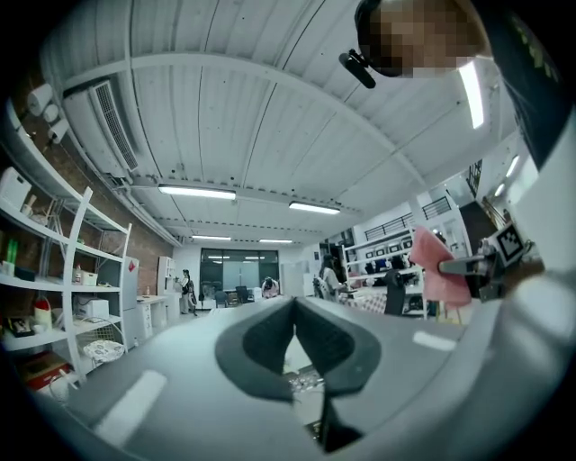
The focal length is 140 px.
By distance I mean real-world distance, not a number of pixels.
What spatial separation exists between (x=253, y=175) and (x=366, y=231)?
7612 millimetres

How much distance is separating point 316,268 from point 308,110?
227.99 inches

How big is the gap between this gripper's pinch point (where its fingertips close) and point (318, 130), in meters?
1.894

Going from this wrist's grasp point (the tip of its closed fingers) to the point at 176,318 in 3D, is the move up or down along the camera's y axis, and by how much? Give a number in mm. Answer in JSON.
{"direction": "down", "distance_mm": 2575}

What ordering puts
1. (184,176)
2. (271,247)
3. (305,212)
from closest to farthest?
(184,176)
(305,212)
(271,247)

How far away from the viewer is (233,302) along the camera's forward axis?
166.32 inches

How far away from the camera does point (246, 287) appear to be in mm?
4619

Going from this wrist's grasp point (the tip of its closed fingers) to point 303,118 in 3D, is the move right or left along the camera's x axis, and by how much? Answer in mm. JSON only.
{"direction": "right", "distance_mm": 128}

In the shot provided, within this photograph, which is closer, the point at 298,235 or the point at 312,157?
the point at 312,157

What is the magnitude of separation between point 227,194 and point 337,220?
11.181 feet

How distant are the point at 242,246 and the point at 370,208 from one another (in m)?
4.843

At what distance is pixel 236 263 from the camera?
5.110 metres

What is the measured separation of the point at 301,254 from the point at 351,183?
410.7 cm

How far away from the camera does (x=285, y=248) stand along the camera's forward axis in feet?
19.336

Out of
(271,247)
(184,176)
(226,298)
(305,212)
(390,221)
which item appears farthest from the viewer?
(390,221)

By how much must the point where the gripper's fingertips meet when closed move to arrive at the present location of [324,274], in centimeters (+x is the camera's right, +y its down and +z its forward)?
(52.0, 66.8, 199.5)

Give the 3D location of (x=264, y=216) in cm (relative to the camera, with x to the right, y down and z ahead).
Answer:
(-75.3, -36.2, 362.8)

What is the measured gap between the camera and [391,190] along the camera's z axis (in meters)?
2.778

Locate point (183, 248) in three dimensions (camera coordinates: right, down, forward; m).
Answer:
(-4.262, 0.754, 4.459)

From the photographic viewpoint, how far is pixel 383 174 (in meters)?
2.249

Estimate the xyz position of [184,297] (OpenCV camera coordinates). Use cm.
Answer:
(-370.9, 235.8, 369.5)

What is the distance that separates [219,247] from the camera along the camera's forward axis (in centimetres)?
506.8

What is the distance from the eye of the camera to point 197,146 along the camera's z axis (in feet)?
4.621

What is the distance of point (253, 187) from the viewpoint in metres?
2.436

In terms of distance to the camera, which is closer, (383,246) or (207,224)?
(383,246)

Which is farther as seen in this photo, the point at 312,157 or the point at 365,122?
the point at 312,157

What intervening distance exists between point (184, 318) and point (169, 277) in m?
1.416
